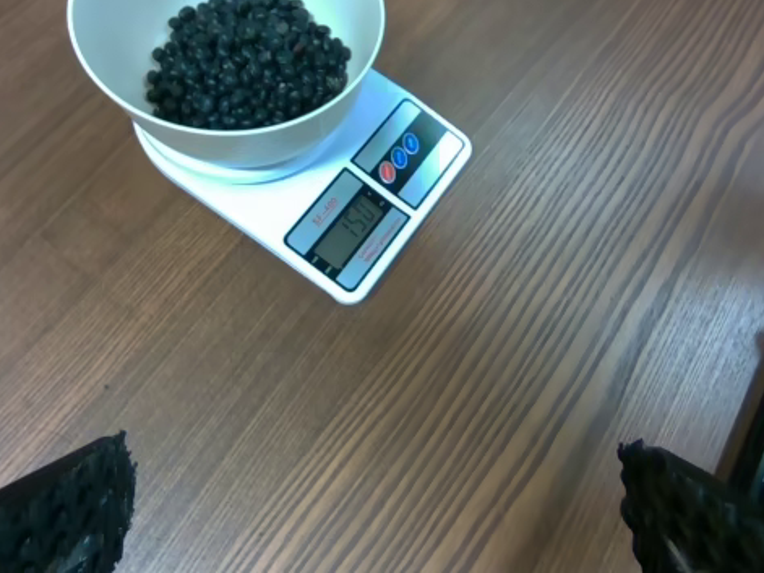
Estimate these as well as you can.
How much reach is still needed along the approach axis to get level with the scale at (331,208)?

around 10.0 in

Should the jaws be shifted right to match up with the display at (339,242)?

no

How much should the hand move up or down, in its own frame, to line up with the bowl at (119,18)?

up 3.0 in

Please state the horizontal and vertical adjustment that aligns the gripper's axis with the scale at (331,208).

left 1.5 in, down 1.3 in

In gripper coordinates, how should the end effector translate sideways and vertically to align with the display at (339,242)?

left 1.3 in, down 2.1 in

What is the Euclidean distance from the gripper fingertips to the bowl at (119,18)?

around 12.7 in

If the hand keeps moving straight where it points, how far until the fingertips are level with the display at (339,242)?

around 9.5 in

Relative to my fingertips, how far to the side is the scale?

left 1.5 in

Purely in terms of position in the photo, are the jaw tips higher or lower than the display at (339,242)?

lower

